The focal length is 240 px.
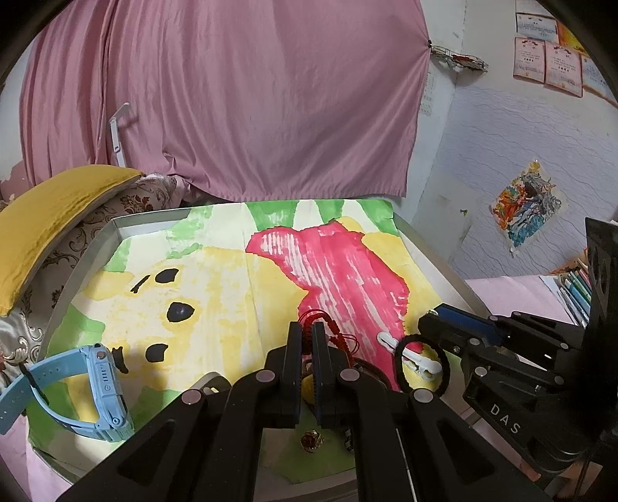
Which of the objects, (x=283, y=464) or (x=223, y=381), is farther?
(x=223, y=381)

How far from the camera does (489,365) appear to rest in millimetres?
89

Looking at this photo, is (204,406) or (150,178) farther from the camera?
(150,178)

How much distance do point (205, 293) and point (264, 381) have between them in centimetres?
12.8

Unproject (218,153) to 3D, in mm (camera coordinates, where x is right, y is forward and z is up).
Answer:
(-424, 1004, 561)

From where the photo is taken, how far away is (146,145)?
87.3cm

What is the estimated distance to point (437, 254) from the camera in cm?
22.7

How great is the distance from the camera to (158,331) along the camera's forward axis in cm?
14.6

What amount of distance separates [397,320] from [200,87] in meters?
1.160

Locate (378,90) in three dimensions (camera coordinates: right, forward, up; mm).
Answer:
(350, 861, 853)

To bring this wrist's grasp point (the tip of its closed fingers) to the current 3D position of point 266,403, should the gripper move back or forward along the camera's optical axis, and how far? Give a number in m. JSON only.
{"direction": "back", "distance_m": 0.061}

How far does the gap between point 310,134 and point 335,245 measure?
957 mm

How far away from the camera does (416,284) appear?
0.229 m

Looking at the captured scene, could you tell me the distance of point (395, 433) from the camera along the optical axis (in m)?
0.049

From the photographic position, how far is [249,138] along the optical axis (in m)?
0.970

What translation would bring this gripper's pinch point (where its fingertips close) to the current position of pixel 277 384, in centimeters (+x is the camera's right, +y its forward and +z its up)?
(-0.9, -5.5, -0.5)

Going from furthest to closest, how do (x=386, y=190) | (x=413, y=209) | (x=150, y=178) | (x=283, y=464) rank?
1. (x=413, y=209)
2. (x=386, y=190)
3. (x=150, y=178)
4. (x=283, y=464)

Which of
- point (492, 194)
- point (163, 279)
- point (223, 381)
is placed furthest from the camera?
point (492, 194)

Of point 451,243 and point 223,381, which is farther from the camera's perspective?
point 451,243

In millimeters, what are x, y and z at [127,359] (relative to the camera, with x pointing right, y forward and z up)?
(-124, 122, -63)

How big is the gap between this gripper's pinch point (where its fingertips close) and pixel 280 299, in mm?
64

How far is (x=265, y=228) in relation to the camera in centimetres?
24.6

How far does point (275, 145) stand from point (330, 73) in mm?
439

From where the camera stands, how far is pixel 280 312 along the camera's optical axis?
0.592ft

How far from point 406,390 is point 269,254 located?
0.559 feet

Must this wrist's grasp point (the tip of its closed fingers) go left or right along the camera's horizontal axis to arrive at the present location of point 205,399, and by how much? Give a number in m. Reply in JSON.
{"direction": "left", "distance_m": 0.033}

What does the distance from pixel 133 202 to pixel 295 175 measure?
79.3 centimetres
